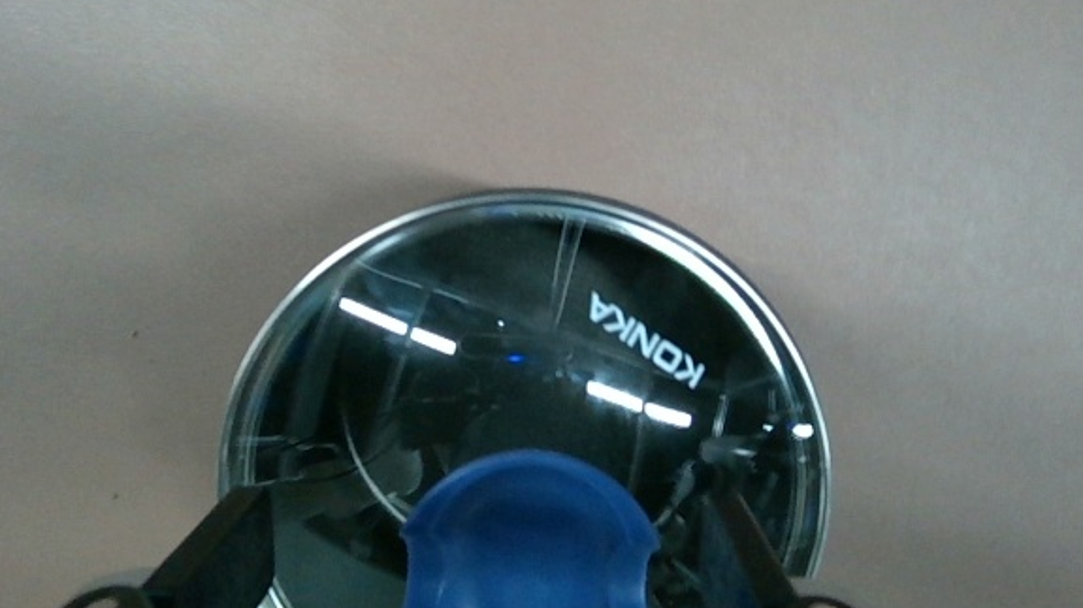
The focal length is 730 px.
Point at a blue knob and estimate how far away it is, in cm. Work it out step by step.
Location: (528, 580)
Endpoints: (407, 570), (645, 584)
Apparent span = √((645 − 407)² + (584 − 570)²) = 238 px
Physical span ≈ 5.2 cm
Distance = focal length × physical span ÷ apparent span = 730 × 5.2 ÷ 238 = 15.9 cm
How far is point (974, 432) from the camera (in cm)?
29.0
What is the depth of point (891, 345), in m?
0.29
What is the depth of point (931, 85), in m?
0.28
